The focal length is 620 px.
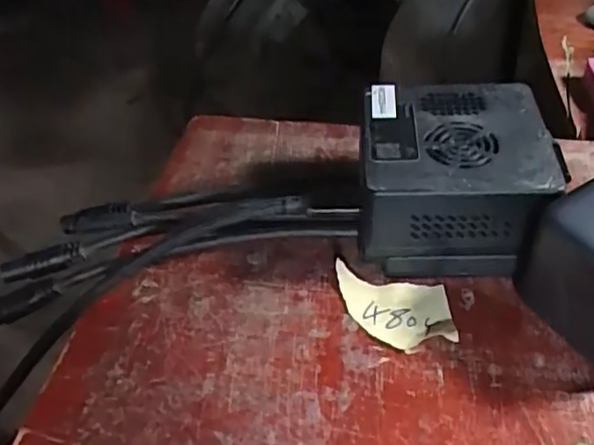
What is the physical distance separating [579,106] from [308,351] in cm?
24.6

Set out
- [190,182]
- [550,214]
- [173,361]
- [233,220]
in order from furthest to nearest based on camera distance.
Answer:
[190,182], [233,220], [173,361], [550,214]

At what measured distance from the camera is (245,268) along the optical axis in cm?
26.9

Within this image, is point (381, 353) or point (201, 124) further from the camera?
point (201, 124)

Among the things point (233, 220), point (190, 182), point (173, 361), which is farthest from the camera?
point (190, 182)

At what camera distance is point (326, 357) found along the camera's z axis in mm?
235

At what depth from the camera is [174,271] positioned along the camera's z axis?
0.272 m

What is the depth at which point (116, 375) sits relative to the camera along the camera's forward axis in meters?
0.236

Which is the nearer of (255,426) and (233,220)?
(255,426)

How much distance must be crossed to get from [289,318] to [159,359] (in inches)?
2.01

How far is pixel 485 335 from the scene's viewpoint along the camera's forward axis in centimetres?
23.3

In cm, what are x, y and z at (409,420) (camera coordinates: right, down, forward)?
(3.9, 6.9, 21.3)

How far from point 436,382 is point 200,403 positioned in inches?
3.36

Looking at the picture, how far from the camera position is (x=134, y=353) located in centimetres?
24.3

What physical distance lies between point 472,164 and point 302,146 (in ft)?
0.379

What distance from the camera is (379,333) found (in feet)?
0.785

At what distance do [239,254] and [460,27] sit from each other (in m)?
0.805

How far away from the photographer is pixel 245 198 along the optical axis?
0.284m

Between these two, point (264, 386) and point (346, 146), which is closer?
point (264, 386)

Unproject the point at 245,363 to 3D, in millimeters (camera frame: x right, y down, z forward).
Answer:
(-19, 53, 234)

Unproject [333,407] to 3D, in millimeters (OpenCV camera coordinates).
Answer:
(13, 66, 219)

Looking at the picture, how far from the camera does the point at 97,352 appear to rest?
0.245 metres

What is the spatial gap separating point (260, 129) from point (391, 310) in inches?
5.44
